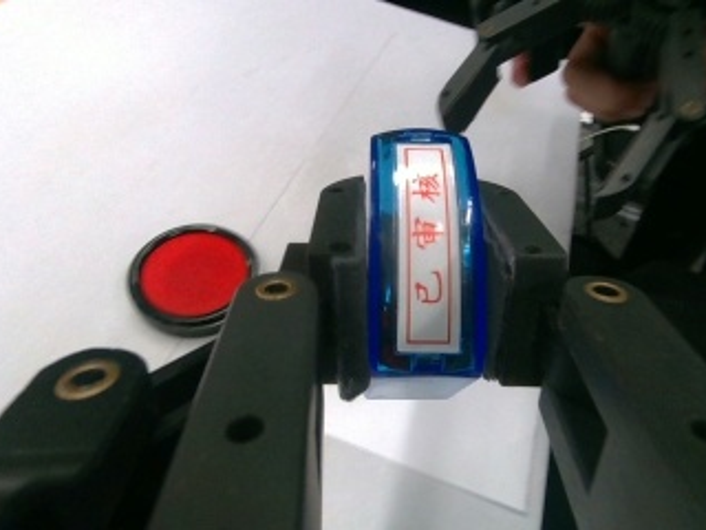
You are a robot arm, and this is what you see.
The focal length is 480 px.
The blue stamp at column 426, row 266 is less than 20 cm from camera, true?
A. Yes
B. No
Answer: A.
Estimate the true distance between the surface at column 393, row 334 and the blue stamp at column 426, row 266.
A. 2.6 cm
B. 4.4 cm
C. 1.5 cm
Answer: C.
What's the depth to the surface at column 107, row 129?
A. 17.6 cm
B. 34.2 cm
C. 9.0 cm
Answer: B.
What's the distance to the surface at column 376, row 427 from the camera position?
A. 23.9 cm
B. 40.5 cm
Answer: A.
The surface at column 98, row 422 — depth?
A. 26.2 cm
B. 5.6 cm
C. 12.2 cm
D. 2.6 cm
Answer: B.
